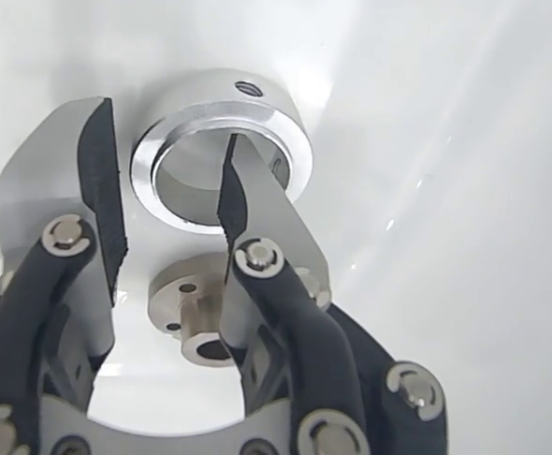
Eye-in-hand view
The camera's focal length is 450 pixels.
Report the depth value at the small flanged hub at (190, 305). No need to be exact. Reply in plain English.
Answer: 17 cm, roughly.
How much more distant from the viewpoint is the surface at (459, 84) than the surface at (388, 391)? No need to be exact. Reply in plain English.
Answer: Close to 5 cm.
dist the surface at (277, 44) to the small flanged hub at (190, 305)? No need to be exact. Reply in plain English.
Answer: The distance is about 10 cm.
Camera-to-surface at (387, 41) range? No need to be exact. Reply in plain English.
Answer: Approximately 12 cm.
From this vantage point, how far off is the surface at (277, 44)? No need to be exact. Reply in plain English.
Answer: Approximately 11 cm.
